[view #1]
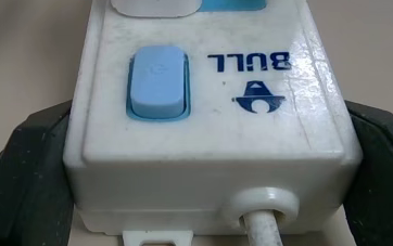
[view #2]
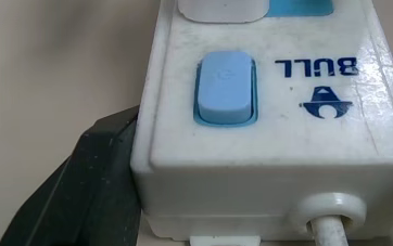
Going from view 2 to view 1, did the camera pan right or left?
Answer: Right
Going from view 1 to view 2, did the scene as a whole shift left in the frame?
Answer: No
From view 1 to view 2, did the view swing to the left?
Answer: Yes
